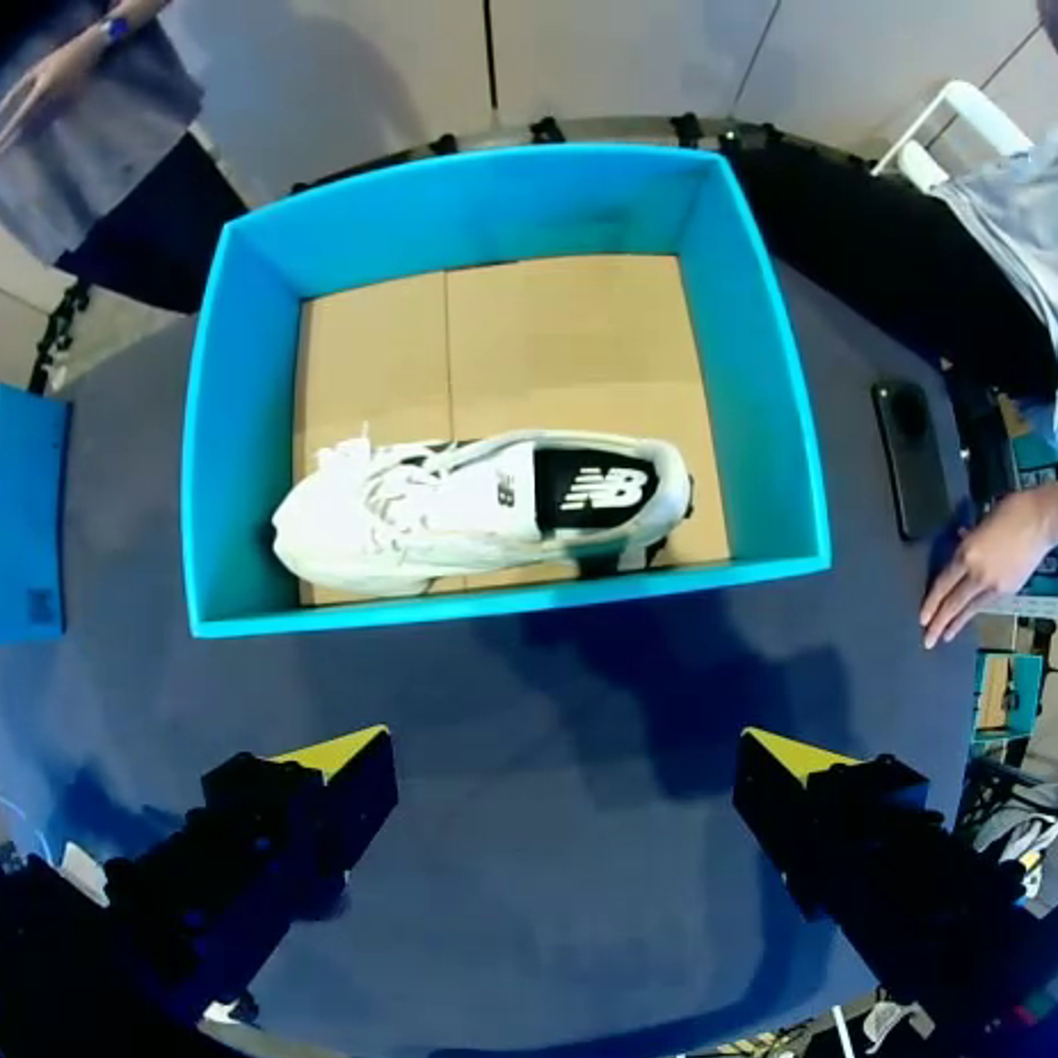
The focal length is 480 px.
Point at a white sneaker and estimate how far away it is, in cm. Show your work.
Pixel: (389, 519)
Endpoints: (479, 441), (485, 572)
Size in pixels = sqrt((485 - 479)**2 + (572 - 441)**2) = 131 px
Real size ~ 7.8 cm
Distance from the camera = focal length * real size / size in pixels = 480 * 7.8 / 131 = 28.6 cm
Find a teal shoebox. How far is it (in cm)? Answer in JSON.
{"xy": [547, 199], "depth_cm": 28.9}
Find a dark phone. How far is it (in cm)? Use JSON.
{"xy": [908, 433], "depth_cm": 38.0}
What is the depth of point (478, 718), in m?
0.365
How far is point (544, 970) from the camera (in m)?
0.362
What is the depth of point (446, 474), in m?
0.270
